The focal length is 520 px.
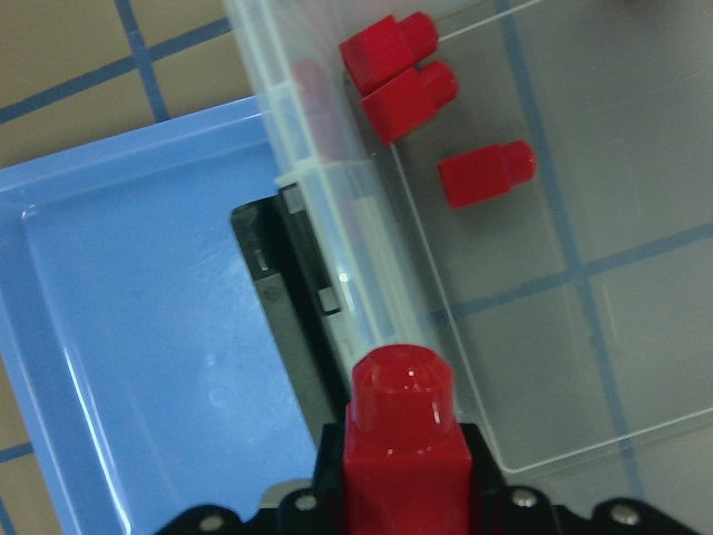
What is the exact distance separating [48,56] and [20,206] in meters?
0.108

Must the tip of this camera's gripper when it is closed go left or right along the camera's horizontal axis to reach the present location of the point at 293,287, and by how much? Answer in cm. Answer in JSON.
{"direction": "left", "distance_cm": 4.1}

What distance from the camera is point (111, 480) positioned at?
0.405 meters

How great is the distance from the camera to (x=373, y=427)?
127mm

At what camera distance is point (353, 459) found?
0.122m

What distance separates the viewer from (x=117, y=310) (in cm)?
38.4

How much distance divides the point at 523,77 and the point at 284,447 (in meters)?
0.314

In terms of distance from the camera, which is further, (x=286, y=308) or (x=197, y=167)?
(x=197, y=167)

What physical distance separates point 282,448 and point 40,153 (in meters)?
0.279

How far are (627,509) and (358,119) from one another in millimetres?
285

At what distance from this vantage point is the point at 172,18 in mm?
353

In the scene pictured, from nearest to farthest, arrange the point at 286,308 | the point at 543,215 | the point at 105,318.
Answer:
the point at 286,308 < the point at 543,215 < the point at 105,318

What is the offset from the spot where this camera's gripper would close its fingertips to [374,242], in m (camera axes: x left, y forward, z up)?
(0.005, 0.084, 0.070)

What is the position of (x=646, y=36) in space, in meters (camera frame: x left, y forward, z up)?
(-0.186, 0.333, 0.151)

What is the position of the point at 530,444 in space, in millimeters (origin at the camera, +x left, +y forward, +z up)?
(-125, 378, -128)

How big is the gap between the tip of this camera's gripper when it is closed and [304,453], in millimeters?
251

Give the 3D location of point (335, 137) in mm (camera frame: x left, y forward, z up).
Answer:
(11, 239, 61)

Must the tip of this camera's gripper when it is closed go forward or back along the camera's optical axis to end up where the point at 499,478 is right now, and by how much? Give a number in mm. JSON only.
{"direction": "back", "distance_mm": 42}

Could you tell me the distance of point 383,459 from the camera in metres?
0.126

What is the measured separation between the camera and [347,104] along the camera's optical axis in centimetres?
32.4

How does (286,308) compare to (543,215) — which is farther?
(543,215)

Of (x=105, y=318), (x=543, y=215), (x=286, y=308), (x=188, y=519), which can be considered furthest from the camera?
(x=105, y=318)

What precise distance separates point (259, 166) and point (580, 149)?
8.65 inches

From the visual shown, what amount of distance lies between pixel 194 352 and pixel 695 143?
379 millimetres

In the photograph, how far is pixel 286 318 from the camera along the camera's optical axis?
22.3cm

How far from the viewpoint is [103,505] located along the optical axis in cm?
40.0

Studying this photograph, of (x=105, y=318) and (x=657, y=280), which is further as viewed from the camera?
(x=105, y=318)
